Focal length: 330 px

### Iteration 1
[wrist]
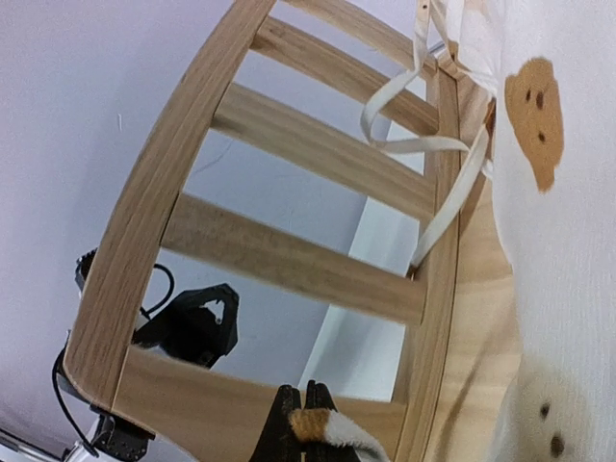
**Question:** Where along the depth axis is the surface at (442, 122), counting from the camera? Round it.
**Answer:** Roughly 9 inches from the viewpoint.

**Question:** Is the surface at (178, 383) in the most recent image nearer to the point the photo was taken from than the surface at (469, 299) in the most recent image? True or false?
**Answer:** True.


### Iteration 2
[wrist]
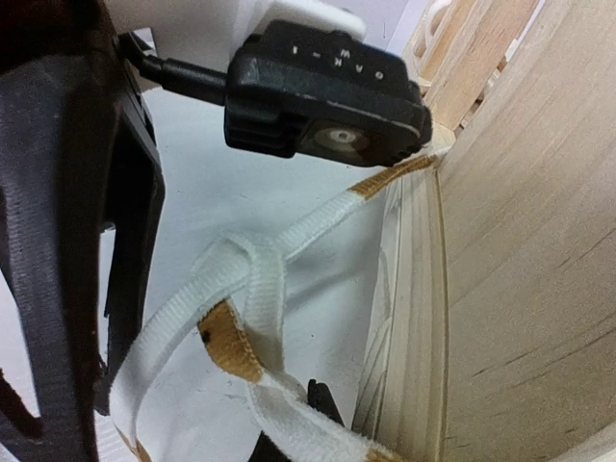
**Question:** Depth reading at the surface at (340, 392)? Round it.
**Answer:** Roughly 7 inches.

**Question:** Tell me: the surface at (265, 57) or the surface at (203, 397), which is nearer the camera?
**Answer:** The surface at (265, 57).

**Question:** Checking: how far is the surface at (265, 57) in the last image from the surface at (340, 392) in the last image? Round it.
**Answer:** Around 7 inches.

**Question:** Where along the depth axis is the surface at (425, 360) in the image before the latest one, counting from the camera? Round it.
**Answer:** 7 inches.

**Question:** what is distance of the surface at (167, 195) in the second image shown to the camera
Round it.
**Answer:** Somewhere near 9 inches.

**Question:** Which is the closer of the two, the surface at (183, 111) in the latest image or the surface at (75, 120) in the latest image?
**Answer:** The nearer one is the surface at (75, 120) in the latest image.

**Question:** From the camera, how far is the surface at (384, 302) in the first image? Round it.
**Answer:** The surface at (384, 302) in the first image sits about 7 inches away.

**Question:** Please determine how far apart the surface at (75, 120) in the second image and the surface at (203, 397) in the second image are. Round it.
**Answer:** About 6 inches apart.

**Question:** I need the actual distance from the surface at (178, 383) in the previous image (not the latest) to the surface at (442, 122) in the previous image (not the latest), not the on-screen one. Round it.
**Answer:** They're about 10 inches apart.

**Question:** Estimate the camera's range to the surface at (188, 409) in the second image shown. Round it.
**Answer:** 6 inches.

